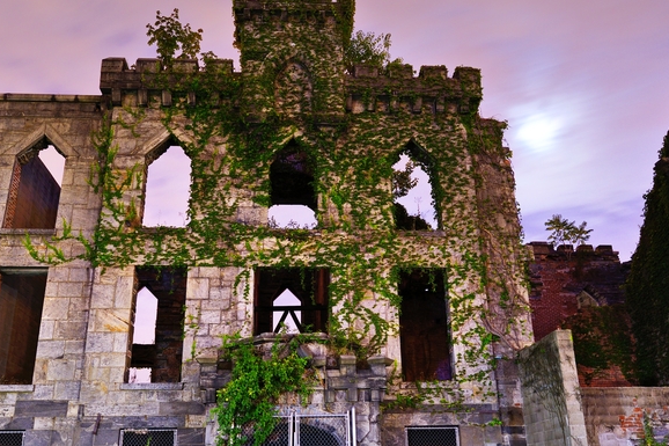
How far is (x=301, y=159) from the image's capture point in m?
17.1

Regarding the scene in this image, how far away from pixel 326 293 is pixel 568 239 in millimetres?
12415

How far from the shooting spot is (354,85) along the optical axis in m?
16.5

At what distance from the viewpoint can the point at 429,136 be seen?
53.2 ft

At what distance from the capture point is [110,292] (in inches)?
555

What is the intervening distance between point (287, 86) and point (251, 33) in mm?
1812

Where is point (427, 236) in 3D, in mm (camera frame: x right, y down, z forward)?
(2120, 316, 15210)

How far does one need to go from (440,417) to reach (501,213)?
16.4 feet

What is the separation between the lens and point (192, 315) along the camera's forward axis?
14018 mm

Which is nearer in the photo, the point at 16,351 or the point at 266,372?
the point at 266,372

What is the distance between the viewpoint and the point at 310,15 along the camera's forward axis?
17370 millimetres

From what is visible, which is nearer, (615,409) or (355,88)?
(615,409)

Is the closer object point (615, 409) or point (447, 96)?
point (615, 409)

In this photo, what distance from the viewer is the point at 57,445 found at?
12982mm

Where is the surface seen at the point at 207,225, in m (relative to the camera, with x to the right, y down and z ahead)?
(-2.86, 0.05, 14.89)

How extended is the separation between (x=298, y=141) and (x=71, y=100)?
222 inches

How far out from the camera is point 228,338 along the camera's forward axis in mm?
13445

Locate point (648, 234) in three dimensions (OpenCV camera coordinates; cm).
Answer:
(859, 32, 1836)

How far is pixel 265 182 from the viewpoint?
15.4 metres

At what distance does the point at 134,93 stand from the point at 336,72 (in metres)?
4.96

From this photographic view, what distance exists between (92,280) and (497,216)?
30.4 feet
